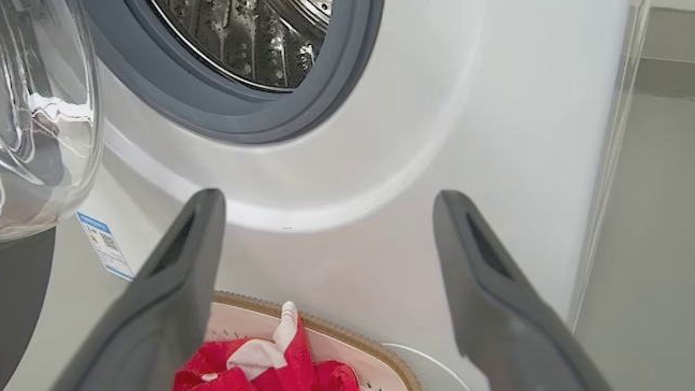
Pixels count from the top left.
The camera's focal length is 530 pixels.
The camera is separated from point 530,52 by 27 centimetres.
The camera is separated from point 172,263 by 8 centimetres.
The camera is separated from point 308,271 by 48 centimetres.
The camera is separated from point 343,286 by 46 centimetres.
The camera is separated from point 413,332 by 46 centimetres.
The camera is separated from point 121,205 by 58 centimetres.
